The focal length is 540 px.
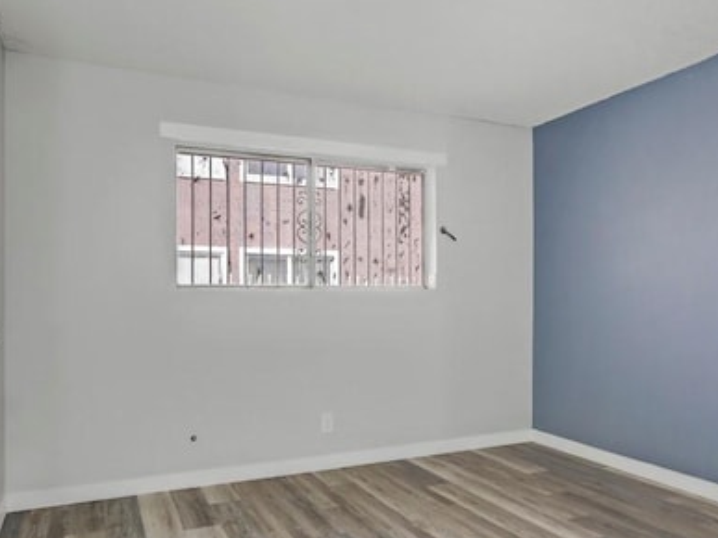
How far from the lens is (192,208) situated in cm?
324

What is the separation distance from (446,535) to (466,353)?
1.69 meters

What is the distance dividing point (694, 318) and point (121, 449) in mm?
3356

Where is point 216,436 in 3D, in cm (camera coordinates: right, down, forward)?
(-87, 102, 312)

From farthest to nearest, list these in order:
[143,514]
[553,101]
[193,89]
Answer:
1. [553,101]
2. [193,89]
3. [143,514]

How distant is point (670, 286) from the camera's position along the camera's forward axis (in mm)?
3378

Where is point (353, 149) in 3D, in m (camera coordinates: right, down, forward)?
(-0.05, -0.79, 3.67)

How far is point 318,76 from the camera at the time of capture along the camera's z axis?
127 inches

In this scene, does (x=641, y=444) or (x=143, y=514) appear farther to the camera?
(x=641, y=444)

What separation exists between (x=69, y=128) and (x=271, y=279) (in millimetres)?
1436

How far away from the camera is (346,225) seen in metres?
3.78

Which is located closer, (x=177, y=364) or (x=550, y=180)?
(x=177, y=364)

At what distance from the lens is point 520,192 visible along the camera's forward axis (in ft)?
14.2

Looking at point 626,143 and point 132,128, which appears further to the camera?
point 626,143

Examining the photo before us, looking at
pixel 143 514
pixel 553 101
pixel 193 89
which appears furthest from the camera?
pixel 553 101

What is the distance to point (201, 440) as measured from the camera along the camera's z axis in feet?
10.1

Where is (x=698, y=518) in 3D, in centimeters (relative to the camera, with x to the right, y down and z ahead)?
(170, 126, 278)

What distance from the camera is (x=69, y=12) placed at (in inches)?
95.0

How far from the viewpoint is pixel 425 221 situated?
4.03m

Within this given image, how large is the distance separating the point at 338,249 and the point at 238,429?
4.50 feet

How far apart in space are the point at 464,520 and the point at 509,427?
1600 millimetres

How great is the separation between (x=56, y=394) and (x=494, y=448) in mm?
3000

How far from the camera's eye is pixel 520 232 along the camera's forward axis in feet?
14.2
